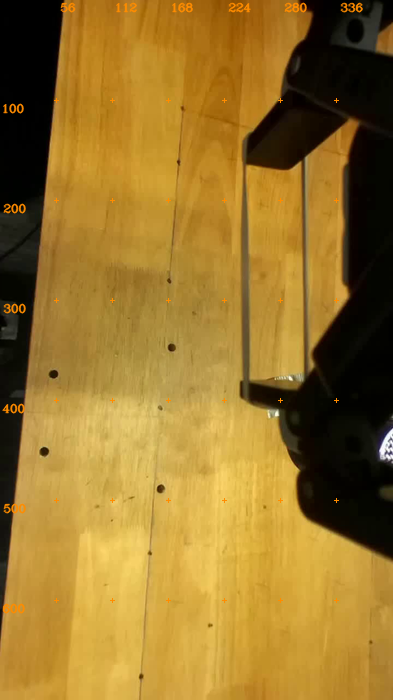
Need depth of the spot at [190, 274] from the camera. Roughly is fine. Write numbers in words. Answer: forty-seven centimetres
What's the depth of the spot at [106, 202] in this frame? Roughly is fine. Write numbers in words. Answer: forty-four centimetres
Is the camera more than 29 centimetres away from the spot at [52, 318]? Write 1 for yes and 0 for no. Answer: 1
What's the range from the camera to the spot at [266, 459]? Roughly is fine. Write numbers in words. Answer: fifty centimetres
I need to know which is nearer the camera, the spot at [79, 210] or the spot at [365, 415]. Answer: the spot at [365, 415]
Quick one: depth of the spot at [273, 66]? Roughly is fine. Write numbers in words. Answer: fifty-three centimetres
